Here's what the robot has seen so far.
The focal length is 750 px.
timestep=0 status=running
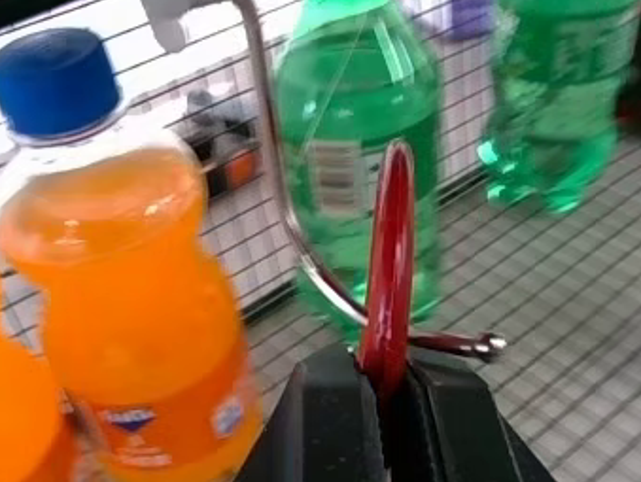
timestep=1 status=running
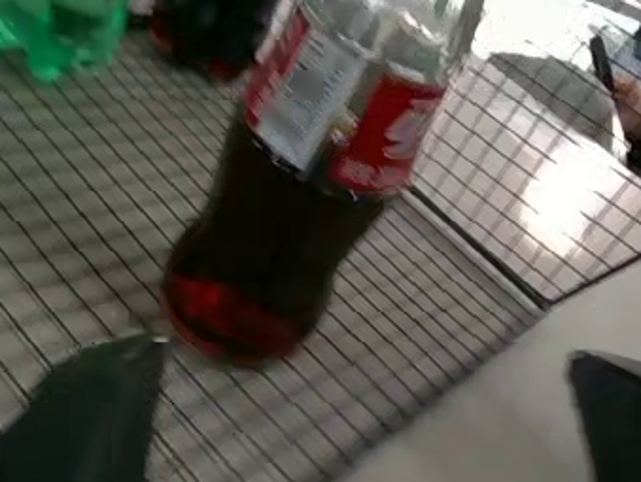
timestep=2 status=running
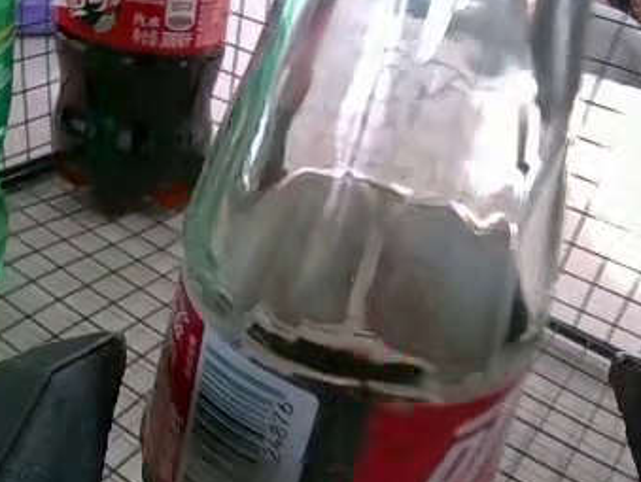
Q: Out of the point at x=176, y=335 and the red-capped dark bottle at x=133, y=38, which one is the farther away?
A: The red-capped dark bottle at x=133, y=38.
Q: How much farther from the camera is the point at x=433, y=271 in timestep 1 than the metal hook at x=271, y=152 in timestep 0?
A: 6.9 centimeters.
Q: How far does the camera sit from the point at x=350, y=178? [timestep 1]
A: Roughly 20.1 centimeters.
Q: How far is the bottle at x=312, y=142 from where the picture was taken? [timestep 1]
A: Roughly 19.7 centimeters.
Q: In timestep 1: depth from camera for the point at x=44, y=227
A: Roughly 24.7 centimeters.
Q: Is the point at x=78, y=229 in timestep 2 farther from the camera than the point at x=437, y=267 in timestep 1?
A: No.
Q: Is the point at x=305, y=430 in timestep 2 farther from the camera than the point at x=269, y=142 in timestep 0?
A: No.
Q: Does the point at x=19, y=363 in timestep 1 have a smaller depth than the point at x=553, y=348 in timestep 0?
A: Yes.
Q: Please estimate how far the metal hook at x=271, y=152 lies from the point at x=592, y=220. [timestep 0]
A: Roughly 17.2 centimeters.
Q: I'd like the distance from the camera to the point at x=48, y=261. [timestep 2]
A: Roughly 26.2 centimeters.
